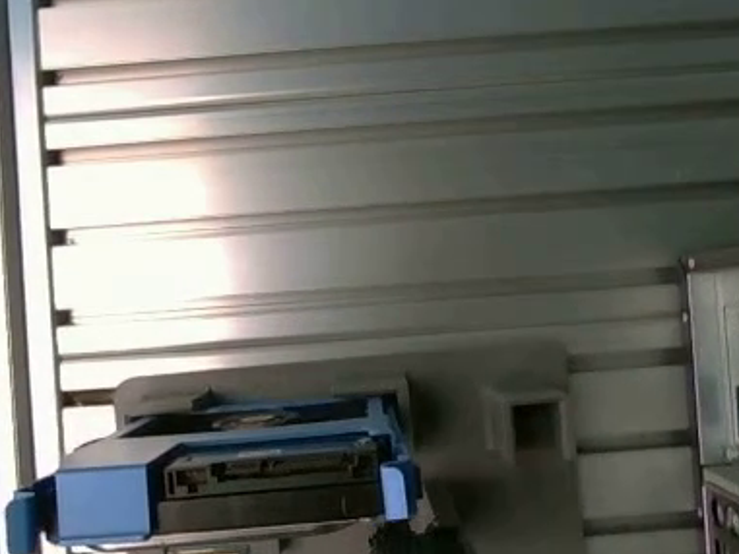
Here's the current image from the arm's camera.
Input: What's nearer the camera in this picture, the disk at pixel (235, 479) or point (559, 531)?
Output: The disk at pixel (235, 479)
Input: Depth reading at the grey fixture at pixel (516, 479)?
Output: 36.4 centimeters
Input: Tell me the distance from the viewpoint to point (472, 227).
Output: 37.3 centimeters
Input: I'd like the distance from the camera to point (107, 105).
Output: 37.6 centimeters
